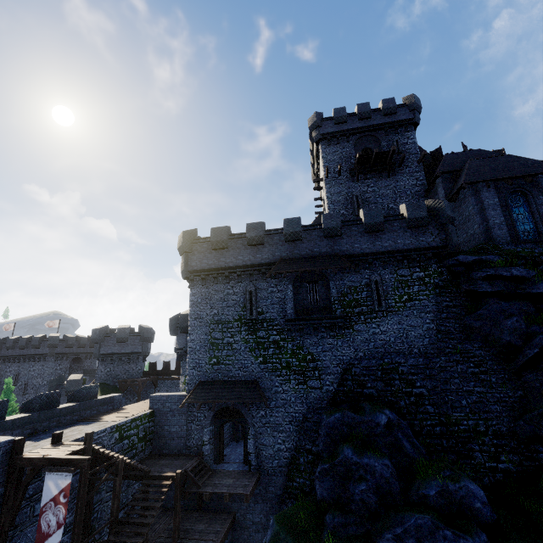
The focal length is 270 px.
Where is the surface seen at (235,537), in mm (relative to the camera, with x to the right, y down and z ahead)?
(-2256, 16639, 16984)

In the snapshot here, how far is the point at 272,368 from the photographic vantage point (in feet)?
63.5

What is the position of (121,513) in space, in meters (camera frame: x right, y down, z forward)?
(-8.84, 14.30, 16.03)

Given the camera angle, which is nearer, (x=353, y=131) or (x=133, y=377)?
(x=353, y=131)

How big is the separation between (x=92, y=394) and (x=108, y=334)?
57.8ft

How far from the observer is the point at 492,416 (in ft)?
51.3

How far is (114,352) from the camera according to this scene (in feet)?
113

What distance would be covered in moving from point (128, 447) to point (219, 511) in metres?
7.15

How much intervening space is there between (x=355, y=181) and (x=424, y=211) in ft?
33.8

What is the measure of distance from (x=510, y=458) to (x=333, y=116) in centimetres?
3149

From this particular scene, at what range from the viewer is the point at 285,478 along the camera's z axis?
17.3 metres

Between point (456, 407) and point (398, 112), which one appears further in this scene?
point (398, 112)

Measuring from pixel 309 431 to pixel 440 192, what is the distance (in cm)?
2229

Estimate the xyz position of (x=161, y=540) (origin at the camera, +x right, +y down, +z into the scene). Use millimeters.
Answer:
(-6064, 14867, 14984)

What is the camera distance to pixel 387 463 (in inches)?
530

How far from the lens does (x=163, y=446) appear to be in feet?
63.0

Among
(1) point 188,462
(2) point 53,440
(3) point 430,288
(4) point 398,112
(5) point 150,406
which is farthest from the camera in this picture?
(4) point 398,112

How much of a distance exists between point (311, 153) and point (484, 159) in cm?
1878

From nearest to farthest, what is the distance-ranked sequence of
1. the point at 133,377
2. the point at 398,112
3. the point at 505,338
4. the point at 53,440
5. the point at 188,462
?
the point at 53,440
the point at 505,338
the point at 188,462
the point at 398,112
the point at 133,377

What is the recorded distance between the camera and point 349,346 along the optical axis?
1881cm

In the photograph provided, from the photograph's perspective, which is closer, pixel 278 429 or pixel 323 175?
pixel 278 429

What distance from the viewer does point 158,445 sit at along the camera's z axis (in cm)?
1928

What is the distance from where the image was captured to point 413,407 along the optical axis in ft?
54.2
